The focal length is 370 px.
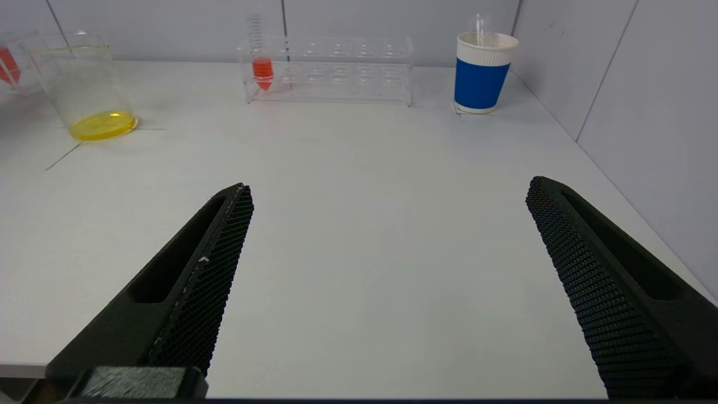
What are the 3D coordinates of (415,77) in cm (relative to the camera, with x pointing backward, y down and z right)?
(-60.8, -21.5, 9.0)

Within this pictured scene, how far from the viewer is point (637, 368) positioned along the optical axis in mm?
71

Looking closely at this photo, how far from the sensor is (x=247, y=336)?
0.23 m

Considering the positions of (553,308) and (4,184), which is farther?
(4,184)

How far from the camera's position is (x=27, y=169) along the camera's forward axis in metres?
0.38

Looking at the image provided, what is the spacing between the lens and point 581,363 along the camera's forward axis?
22.1 cm

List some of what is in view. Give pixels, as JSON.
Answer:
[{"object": "glass beaker", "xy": [84, 84]}]

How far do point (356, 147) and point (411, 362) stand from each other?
26.1 centimetres

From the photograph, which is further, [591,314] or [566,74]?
[566,74]

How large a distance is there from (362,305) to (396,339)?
0.110 feet

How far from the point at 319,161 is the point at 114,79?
26.2cm

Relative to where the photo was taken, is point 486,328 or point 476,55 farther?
point 476,55

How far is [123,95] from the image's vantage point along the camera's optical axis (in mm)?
435

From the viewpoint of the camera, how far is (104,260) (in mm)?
281

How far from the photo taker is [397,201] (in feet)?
1.13

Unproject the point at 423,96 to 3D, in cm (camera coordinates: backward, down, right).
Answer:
(-54.6, -16.5, 9.2)

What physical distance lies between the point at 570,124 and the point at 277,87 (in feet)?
1.31

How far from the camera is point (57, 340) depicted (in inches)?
8.97
